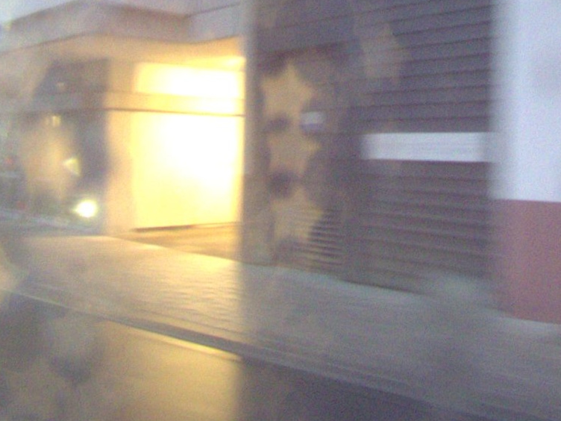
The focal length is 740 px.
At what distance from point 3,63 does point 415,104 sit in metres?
9.27

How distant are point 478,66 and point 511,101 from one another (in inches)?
26.4

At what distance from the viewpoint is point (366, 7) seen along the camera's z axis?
26.8ft

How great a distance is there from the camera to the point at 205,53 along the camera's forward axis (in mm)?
12114

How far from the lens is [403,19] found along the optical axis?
7662 millimetres

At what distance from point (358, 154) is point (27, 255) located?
5922mm

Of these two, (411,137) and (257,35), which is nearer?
(411,137)

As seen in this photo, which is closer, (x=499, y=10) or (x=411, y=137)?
(x=499, y=10)

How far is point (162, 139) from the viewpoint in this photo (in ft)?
46.0

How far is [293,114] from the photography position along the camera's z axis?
9372 mm

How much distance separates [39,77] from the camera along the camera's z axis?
16.0 meters

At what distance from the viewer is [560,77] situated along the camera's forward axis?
6129 mm

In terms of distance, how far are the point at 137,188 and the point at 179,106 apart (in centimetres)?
169

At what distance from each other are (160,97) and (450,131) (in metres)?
7.77

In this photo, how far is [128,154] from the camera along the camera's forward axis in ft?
44.8

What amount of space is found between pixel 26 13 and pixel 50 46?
1.99 feet

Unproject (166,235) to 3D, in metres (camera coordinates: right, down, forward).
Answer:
(-2.10, 0.42, 14.12)

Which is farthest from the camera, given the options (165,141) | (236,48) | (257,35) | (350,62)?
(165,141)

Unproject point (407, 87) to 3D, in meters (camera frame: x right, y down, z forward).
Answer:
(1.34, -1.26, 7.69)

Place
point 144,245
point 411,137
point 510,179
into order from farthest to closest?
point 144,245, point 411,137, point 510,179

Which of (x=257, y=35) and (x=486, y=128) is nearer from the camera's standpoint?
(x=486, y=128)

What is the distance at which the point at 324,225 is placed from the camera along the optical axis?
29.8 ft

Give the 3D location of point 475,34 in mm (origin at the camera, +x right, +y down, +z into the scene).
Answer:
(1877, -1639, 6944)
